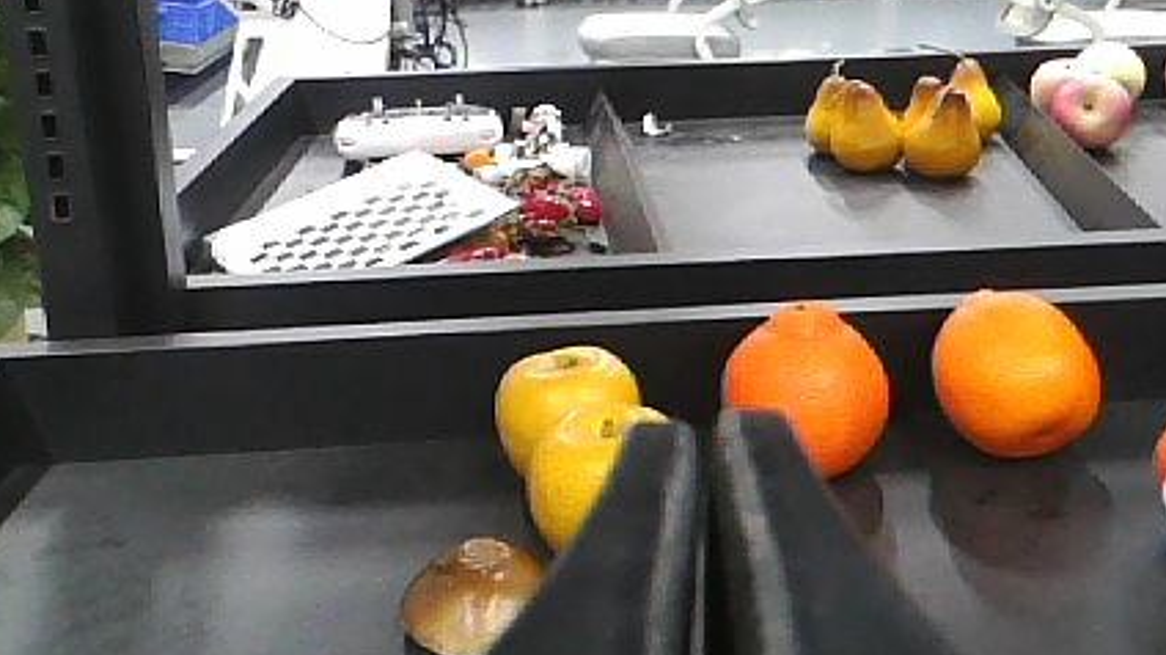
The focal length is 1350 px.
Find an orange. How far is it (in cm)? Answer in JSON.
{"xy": [1013, 364], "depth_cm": 73.8}
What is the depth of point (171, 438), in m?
0.793
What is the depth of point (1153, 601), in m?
0.636
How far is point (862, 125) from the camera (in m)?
1.333
